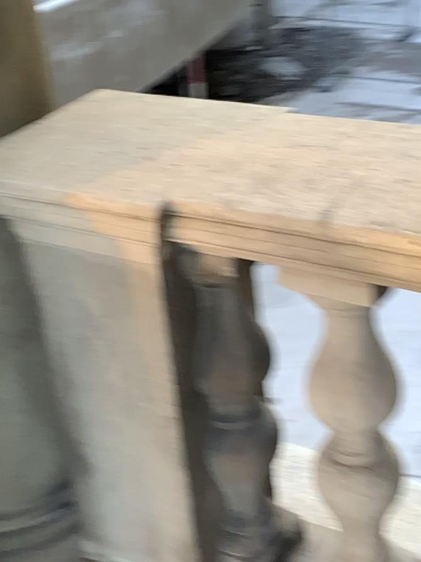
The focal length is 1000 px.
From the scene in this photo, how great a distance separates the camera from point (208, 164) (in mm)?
1384

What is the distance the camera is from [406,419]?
72.2 inches

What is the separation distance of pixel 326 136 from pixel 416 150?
5.6 inches

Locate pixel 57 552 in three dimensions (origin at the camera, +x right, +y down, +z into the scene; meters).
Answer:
(-0.30, 0.53, 1.99)

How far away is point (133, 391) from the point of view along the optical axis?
1.62 m

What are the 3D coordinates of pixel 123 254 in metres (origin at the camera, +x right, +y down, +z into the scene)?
(-0.13, -0.04, 1.48)

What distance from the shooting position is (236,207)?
1294mm

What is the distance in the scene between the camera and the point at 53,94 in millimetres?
2154

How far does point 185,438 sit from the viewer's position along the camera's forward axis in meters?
1.65

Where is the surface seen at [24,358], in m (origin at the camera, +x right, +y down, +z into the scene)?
(-0.34, 0.14, 1.86)

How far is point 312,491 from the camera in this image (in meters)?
1.67

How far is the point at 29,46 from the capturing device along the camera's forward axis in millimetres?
1710

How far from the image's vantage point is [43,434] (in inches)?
76.0

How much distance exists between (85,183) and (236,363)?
41 cm
